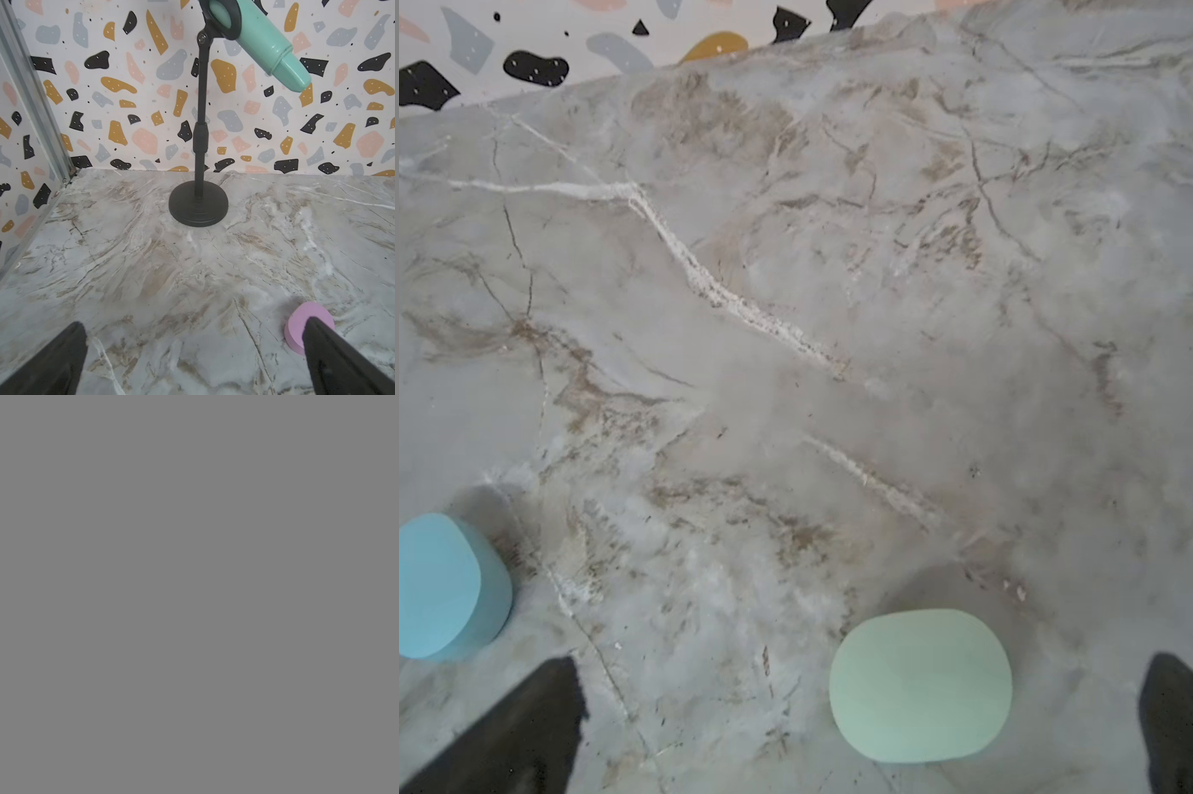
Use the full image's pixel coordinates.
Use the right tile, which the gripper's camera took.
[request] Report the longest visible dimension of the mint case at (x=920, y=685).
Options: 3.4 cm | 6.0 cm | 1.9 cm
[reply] 6.0 cm
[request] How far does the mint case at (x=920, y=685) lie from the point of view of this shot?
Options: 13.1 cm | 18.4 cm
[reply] 18.4 cm
